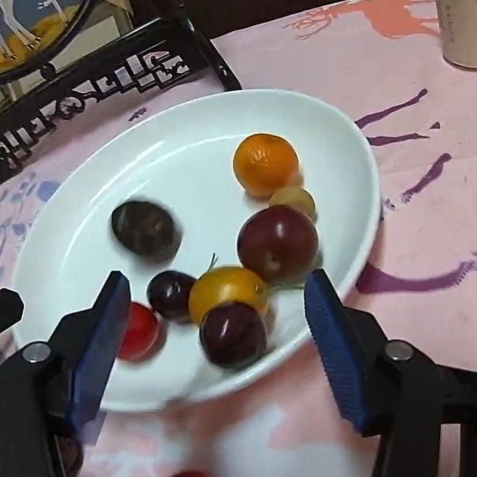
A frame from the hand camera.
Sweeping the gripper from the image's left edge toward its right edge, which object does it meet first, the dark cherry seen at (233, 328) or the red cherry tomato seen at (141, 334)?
the red cherry tomato
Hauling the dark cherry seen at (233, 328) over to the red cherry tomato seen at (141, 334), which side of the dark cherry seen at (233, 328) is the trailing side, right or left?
right
